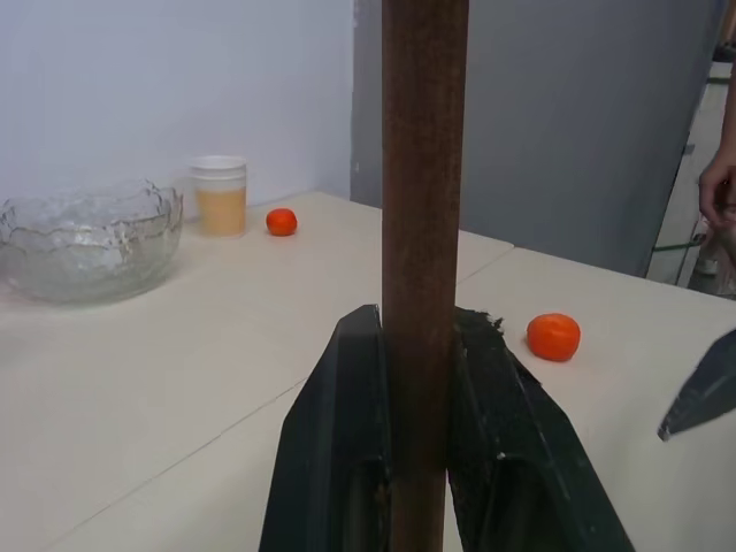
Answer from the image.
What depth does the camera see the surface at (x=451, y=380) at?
77 mm
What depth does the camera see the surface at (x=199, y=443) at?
278 mm
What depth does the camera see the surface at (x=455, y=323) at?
78 mm
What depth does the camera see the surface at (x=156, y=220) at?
450 mm
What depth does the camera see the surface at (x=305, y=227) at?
681 mm
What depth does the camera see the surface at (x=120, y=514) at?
233 mm
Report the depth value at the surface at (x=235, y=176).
610 mm
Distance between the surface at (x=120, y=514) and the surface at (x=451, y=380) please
236 mm
